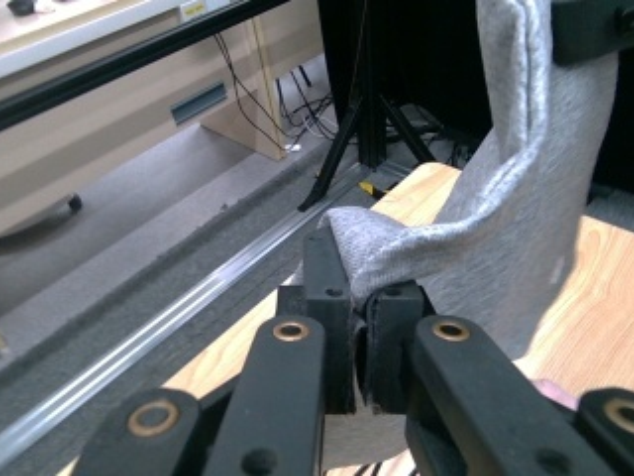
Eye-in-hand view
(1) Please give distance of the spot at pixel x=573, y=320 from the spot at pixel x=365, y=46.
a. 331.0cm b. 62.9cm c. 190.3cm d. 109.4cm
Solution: d. 109.4cm
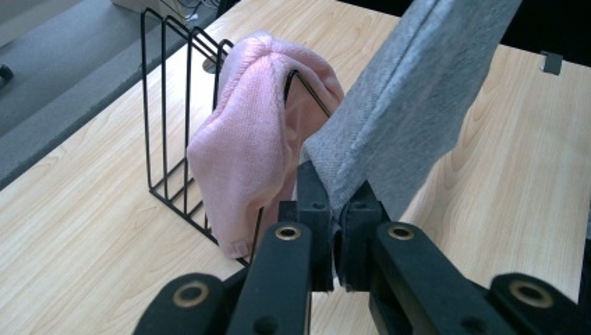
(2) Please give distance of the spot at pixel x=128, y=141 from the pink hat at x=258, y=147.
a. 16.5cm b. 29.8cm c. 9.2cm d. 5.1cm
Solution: b. 29.8cm
